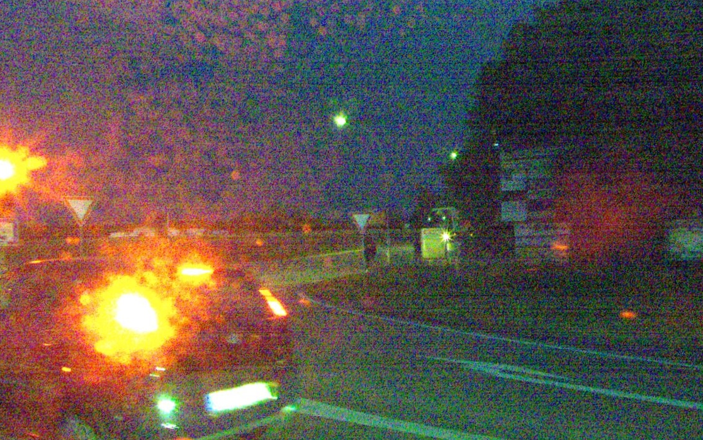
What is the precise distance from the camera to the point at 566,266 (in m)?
21.5

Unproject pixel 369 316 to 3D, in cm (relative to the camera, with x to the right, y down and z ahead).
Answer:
(46, 221, 1477)

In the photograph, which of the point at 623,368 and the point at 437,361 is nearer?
the point at 623,368

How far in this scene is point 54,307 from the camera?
4862 mm

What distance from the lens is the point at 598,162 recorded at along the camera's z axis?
22039mm

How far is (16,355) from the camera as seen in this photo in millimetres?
4520

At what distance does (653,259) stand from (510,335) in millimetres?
12641

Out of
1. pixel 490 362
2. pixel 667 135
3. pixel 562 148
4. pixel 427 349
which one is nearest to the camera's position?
pixel 490 362

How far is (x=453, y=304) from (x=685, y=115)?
455 inches

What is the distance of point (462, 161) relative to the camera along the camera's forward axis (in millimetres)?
29912

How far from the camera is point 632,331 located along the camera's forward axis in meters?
10.4

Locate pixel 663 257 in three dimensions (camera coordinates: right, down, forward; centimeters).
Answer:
(1109, 126, 2092)

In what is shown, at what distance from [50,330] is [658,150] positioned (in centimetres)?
2015

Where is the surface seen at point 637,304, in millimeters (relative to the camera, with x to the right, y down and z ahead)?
(7228, 2034, 14849)

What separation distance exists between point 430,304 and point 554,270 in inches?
313

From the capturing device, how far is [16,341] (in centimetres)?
455

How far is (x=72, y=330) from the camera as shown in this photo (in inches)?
166

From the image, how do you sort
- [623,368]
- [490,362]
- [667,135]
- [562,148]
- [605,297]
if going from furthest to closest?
[562,148] → [667,135] → [605,297] → [490,362] → [623,368]

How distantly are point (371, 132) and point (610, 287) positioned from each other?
16281 millimetres

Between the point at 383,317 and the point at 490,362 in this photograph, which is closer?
the point at 490,362

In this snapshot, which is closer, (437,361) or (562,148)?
(437,361)

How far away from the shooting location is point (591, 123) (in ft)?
75.8

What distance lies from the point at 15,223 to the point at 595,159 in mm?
19396
